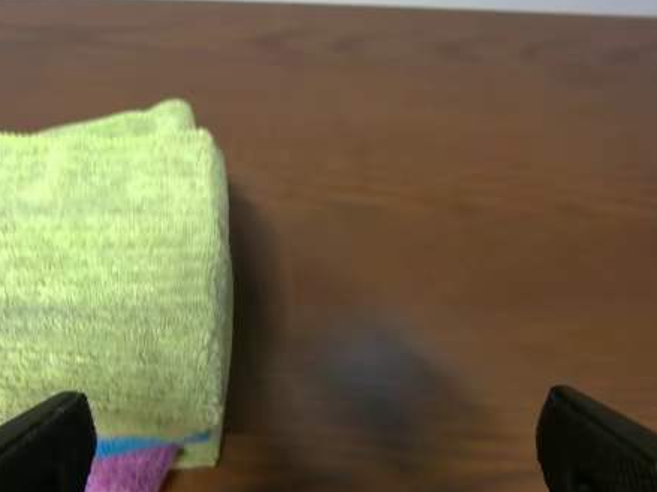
How far is the surface at [160, 248] from where the picture was taken?
A. 0.054 meters
B. 0.186 meters
C. 0.123 meters
D. 0.082 meters
-> B
How far is the surface at [632, 299] from where the picture was taken?
A. 0.323 meters
B. 0.755 meters
C. 0.494 meters
-> A
How far is the surface at [413, 3] from where the picture was taken?
A. 0.600 meters
B. 0.301 meters
-> A
How far is the surface at [87, 154] from where the picture was taken?
A. 0.802 meters
B. 0.214 meters
C. 1.552 meters
D. 0.414 meters
-> B
